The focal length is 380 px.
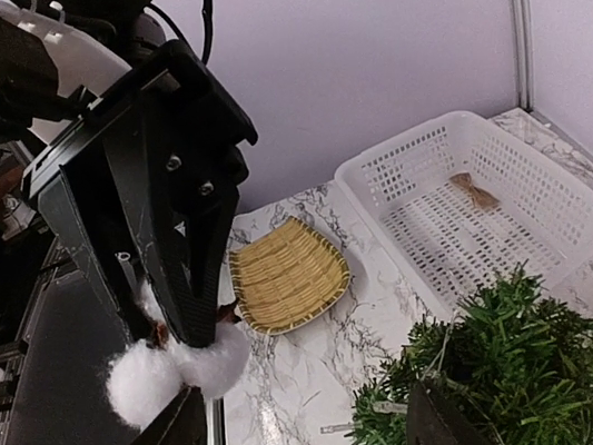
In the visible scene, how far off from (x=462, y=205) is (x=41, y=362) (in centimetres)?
86.6

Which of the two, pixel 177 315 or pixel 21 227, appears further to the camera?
pixel 21 227

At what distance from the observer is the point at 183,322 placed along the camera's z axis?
0.359 ft

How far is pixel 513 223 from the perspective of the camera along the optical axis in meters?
0.518

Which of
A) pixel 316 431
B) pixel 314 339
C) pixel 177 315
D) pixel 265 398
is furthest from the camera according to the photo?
pixel 314 339

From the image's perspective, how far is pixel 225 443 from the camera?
434 millimetres

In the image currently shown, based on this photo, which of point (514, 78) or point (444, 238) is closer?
point (444, 238)

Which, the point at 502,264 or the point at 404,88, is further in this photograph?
the point at 404,88

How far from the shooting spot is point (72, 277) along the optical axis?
82.6 cm

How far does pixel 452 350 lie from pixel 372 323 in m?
0.323

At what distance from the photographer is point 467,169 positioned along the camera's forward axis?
0.618 metres

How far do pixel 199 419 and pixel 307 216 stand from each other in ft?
2.013

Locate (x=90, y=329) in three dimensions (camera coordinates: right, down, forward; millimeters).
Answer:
(-410, 216, 672)

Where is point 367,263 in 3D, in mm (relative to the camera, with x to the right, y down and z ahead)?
(108, 62, 574)

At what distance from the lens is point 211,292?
0.431ft

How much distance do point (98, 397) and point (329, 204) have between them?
0.540 meters

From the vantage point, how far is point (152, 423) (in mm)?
73

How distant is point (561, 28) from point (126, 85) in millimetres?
713

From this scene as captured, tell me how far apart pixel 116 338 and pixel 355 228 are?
477 millimetres

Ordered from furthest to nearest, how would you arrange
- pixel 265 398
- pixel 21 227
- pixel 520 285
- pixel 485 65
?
pixel 21 227 > pixel 485 65 > pixel 265 398 > pixel 520 285

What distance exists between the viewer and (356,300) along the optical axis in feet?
1.746

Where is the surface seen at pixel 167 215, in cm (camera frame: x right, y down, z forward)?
(-4.2, -0.2, 12.0)

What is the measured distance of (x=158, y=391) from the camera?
99mm
